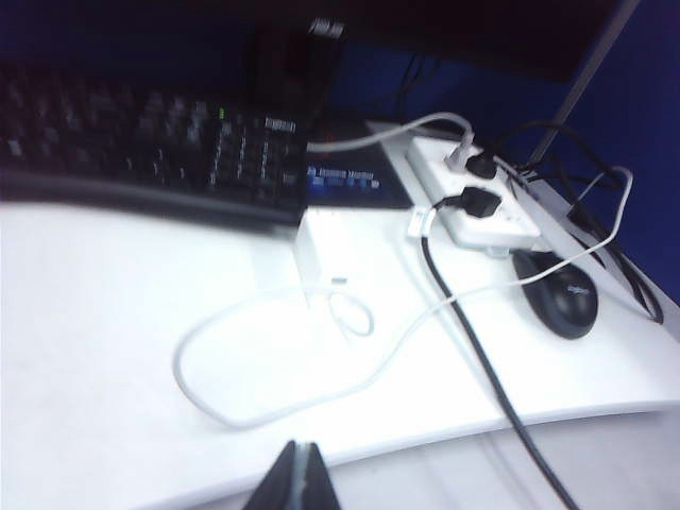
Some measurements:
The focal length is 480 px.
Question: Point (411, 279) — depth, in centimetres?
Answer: 42.0 cm

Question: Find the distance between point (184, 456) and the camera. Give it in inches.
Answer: 9.9 in

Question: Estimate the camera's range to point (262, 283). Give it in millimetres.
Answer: 364 mm

